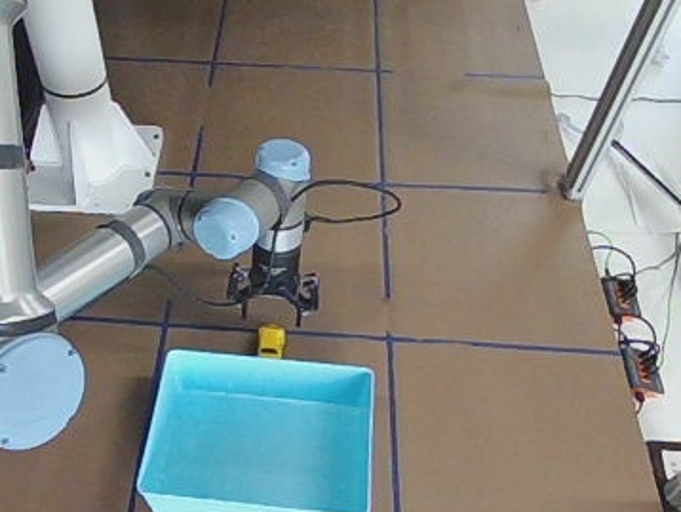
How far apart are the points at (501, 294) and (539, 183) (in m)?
0.32
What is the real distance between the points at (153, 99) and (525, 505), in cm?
118.8
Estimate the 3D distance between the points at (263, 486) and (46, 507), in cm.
32.8
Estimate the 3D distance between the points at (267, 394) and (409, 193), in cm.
57.7
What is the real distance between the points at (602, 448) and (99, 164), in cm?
106.2
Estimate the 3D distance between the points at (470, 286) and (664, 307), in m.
0.42
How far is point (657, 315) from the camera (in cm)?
138.9
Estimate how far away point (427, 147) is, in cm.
153.5
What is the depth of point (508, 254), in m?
1.35
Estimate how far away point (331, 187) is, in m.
1.46
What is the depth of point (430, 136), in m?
1.56
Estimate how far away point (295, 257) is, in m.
1.07
